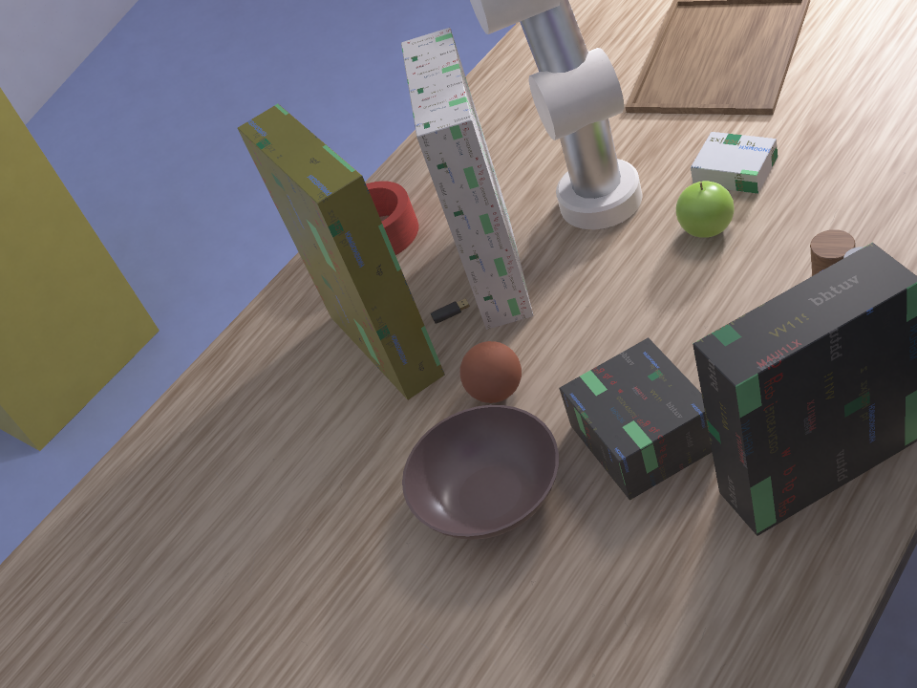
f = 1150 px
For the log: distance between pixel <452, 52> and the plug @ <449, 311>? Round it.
About 1 foot.
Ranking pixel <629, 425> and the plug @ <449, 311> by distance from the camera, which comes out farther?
The plug @ <449, 311>.
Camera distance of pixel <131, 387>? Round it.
About 8 feet.
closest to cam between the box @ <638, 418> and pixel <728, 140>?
The box @ <638, 418>.
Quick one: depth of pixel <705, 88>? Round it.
About 5 feet.
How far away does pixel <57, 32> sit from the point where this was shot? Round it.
About 12 feet.
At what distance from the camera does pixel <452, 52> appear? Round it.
About 4 feet.
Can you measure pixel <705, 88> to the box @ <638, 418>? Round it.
About 2 feet.
